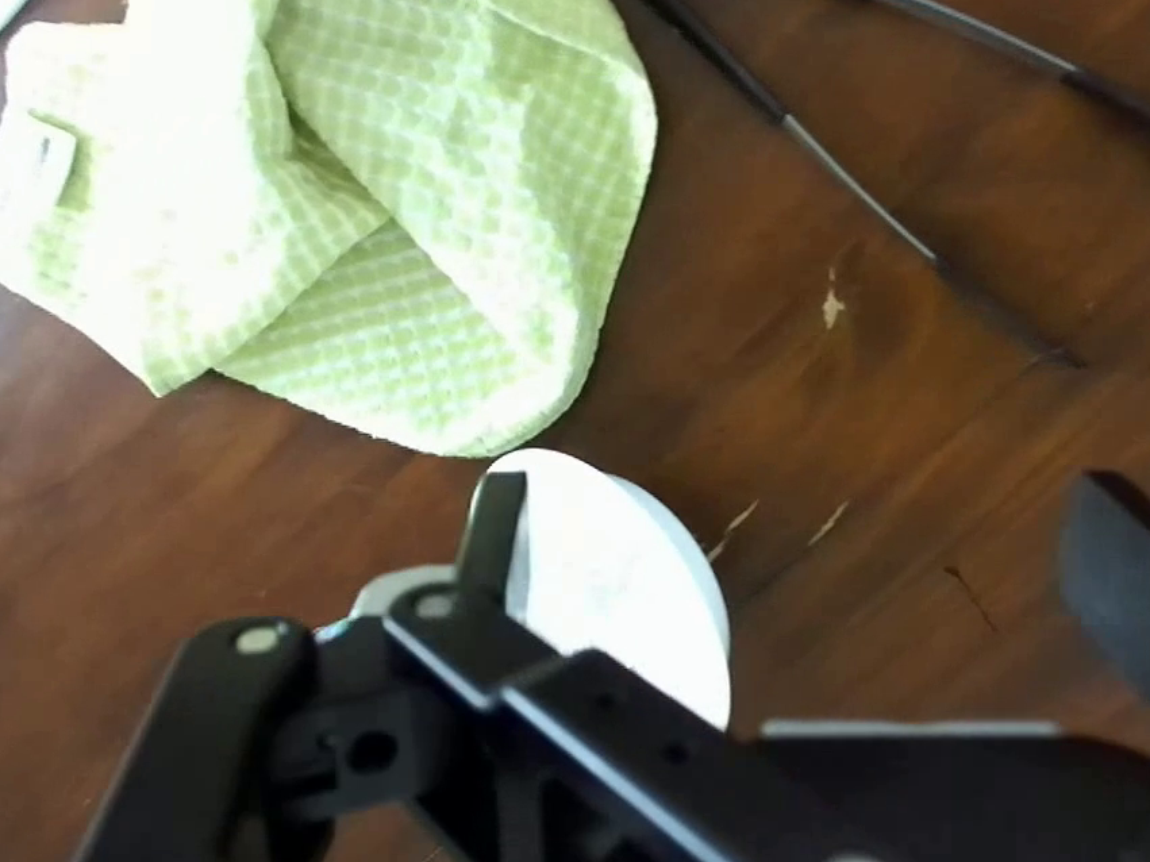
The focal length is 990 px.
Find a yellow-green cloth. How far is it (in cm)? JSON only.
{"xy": [445, 241], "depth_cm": 39.1}
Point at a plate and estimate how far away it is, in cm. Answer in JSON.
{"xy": [618, 578], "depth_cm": 36.4}
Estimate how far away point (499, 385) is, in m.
0.41
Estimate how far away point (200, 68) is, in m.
0.38
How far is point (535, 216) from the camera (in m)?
0.38
